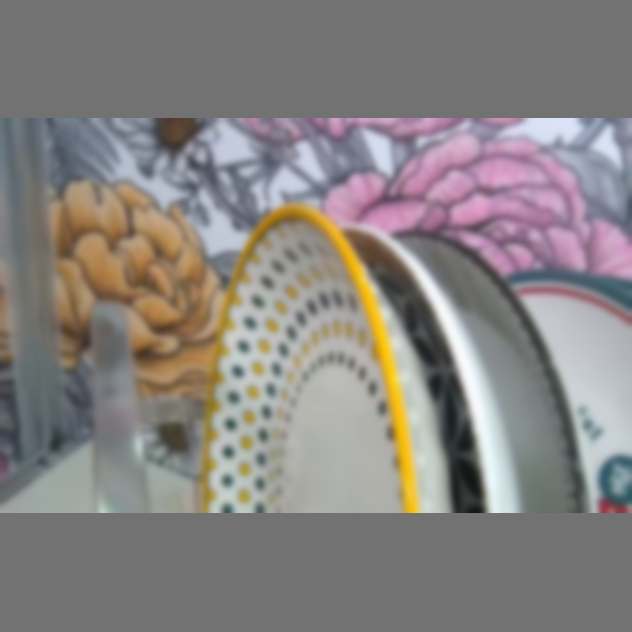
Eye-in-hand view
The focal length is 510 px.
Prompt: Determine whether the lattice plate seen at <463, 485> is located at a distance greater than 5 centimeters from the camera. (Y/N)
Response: Y

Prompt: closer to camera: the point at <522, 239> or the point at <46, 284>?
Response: The point at <522, 239>

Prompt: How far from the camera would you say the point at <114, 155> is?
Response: 59.9 centimeters

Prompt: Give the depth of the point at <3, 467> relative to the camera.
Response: 70.6 centimeters

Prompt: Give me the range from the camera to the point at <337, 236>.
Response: 14.6 centimeters

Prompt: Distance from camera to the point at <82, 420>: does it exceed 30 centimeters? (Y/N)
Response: Y

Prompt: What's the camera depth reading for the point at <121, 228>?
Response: 62.4 centimeters

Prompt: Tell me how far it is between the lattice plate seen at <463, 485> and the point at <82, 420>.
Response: 73.6 centimeters

